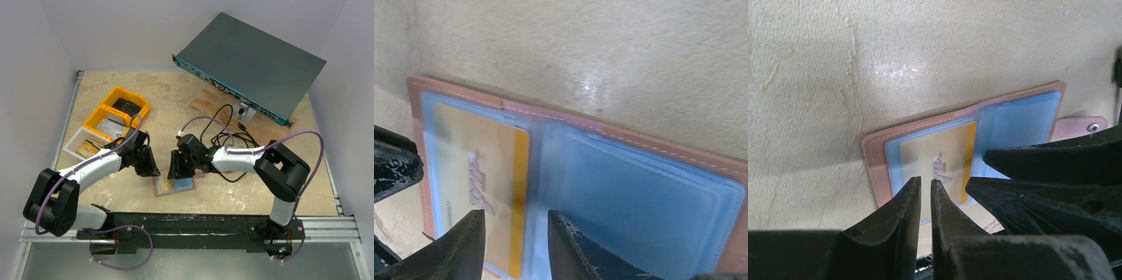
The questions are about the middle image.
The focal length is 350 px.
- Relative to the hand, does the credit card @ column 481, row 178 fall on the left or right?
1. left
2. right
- 1. left
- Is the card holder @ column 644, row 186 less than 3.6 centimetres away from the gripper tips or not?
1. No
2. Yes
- 1. No
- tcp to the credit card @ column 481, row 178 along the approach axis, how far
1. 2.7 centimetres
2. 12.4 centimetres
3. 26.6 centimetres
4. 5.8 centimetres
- 1. 2.7 centimetres
